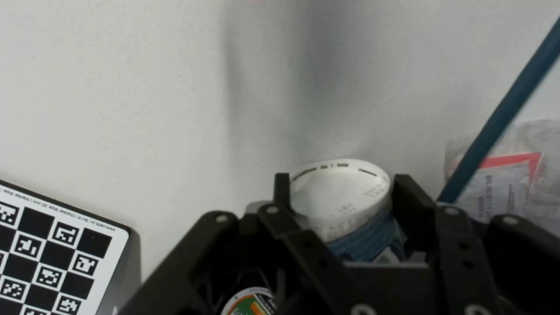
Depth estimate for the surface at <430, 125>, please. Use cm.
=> I'd estimate 18.4 cm.
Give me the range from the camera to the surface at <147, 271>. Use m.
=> Close to 0.266 m.
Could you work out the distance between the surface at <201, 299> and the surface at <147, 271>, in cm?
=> I'd say 21.3 cm.
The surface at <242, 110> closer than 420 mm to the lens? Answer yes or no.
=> yes
